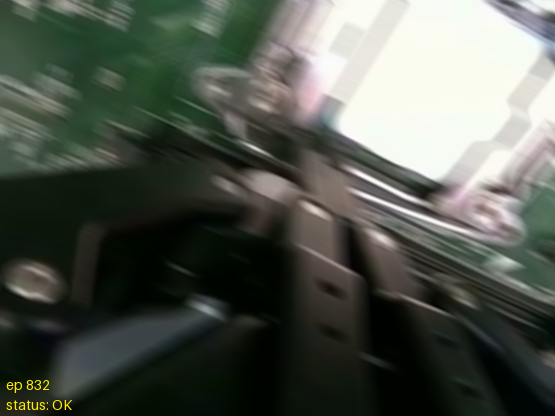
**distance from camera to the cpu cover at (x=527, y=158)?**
6.1 in

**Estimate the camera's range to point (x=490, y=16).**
5.2 in

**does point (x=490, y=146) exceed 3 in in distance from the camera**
yes

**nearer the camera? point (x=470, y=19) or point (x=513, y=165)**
point (x=470, y=19)

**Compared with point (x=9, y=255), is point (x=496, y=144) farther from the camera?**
yes

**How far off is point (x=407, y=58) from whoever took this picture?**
5.5 in

